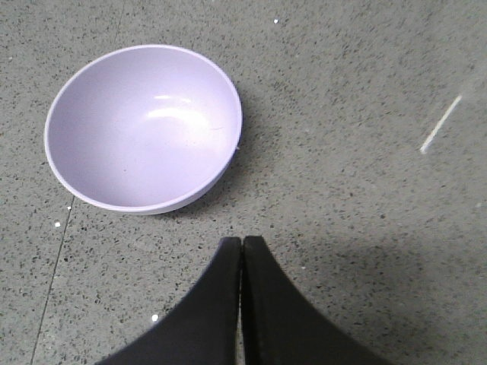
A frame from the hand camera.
> does the gripper's pointing line pass within 4.5 centimetres of the lavender bowl at (143, 127)
(Y/N)
N.
> Along the approach direction, how far is the lavender bowl at (143, 127) past the fingertips? No need to be exact. Don't use digits.
Twenty centimetres.
